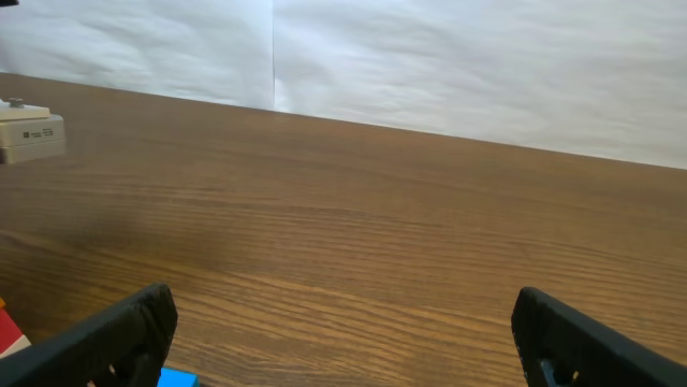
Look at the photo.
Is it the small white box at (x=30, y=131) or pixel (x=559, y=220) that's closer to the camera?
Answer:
small white box at (x=30, y=131)
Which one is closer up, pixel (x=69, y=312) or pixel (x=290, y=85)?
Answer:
pixel (x=69, y=312)
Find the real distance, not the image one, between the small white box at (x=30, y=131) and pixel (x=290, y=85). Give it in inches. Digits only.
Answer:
17.8
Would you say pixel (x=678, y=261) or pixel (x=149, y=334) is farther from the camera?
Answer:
pixel (x=678, y=261)
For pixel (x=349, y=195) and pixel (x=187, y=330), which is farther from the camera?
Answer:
pixel (x=349, y=195)
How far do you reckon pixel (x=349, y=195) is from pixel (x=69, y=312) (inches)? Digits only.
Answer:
11.6
